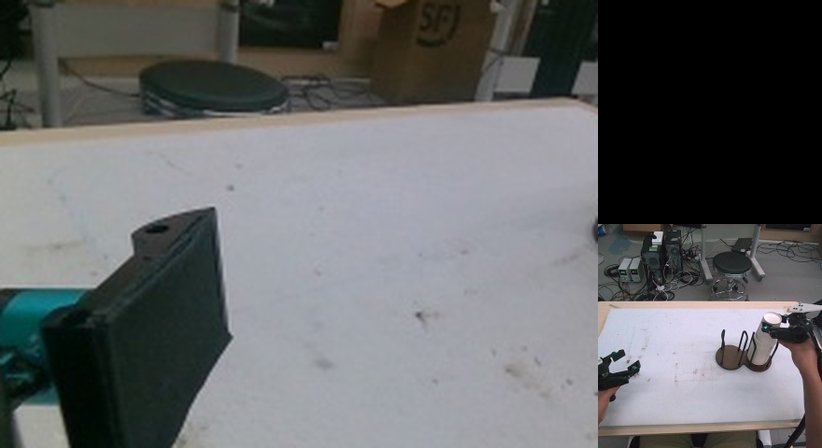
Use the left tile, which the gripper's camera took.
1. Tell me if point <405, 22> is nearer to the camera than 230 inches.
Yes.
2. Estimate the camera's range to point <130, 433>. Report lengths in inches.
Around 2.9 inches.
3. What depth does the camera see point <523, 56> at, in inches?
Around 98.6 inches.
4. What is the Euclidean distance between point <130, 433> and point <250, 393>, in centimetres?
Around 15.1 centimetres.
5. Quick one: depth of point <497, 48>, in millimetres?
Around 2315 millimetres.
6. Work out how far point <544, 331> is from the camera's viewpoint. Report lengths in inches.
Around 10.6 inches.
